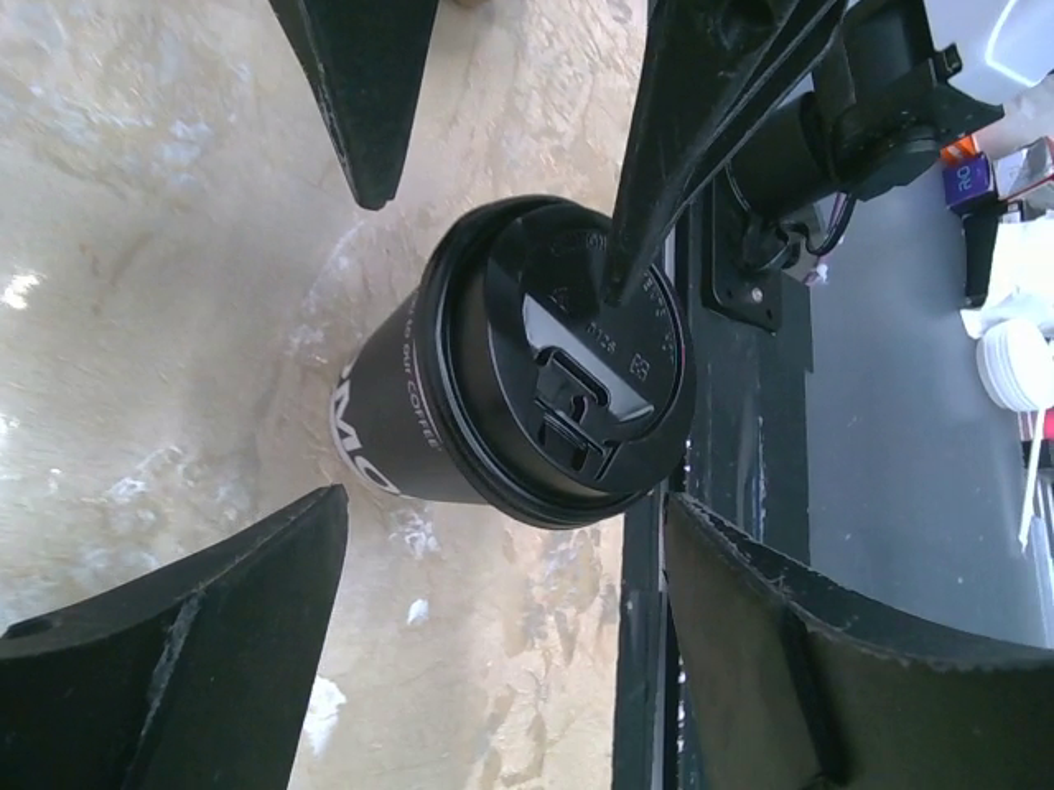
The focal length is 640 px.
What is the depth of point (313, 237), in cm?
25.4
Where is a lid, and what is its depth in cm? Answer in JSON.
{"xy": [590, 377], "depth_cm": 16.5}
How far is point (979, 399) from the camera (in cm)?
62.2
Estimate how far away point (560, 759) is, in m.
0.28
